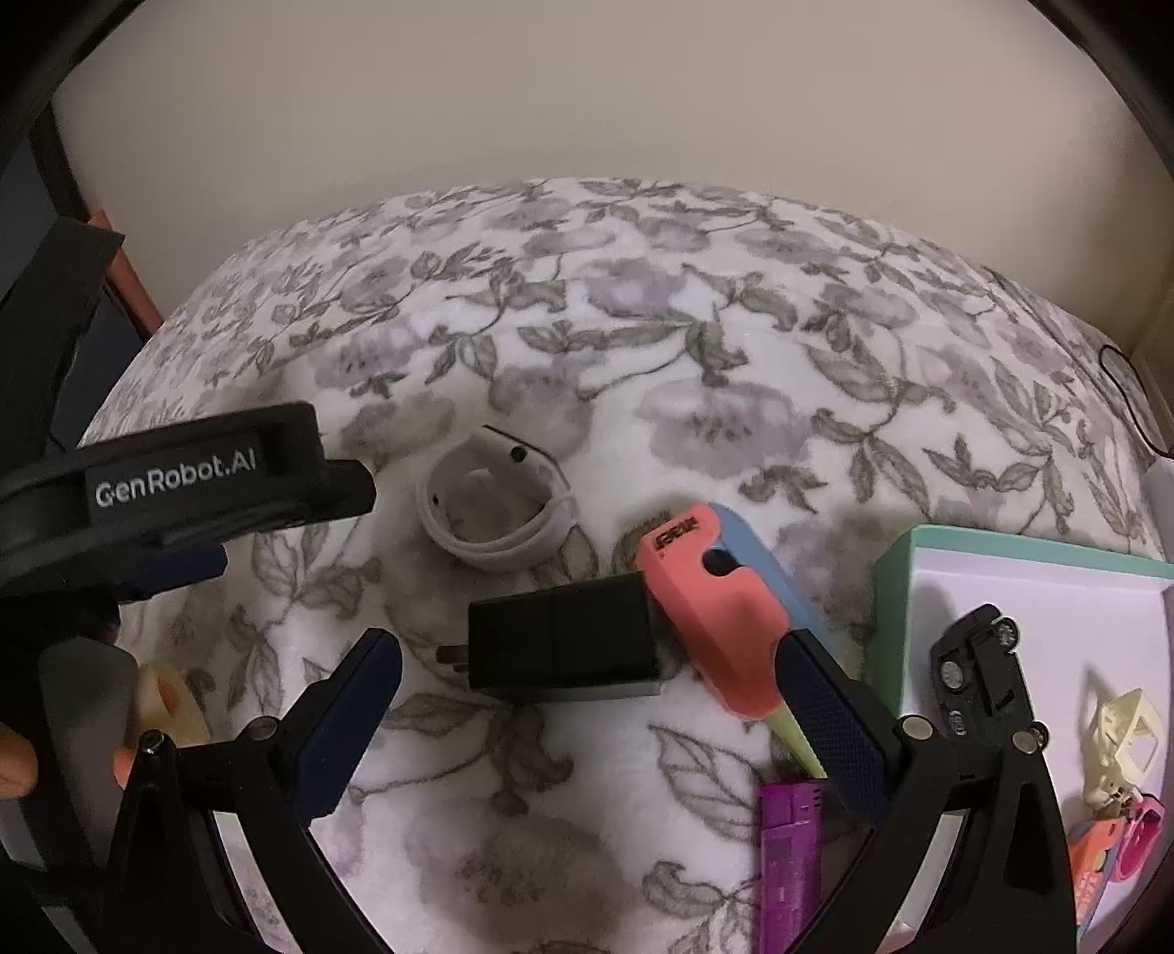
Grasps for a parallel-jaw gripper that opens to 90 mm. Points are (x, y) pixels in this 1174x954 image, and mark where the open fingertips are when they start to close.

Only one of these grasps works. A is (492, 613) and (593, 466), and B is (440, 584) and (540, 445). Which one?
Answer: B

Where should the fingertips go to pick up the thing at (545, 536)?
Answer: [[411, 478], [601, 538]]

